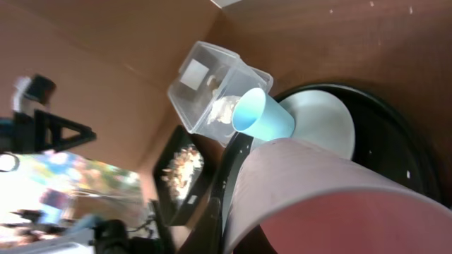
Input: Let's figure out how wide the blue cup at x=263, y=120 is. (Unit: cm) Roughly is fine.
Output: ~6 centimetres
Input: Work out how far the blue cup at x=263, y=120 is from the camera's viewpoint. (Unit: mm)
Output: ~337 millimetres
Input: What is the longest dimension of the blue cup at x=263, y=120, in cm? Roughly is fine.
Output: ~10 centimetres
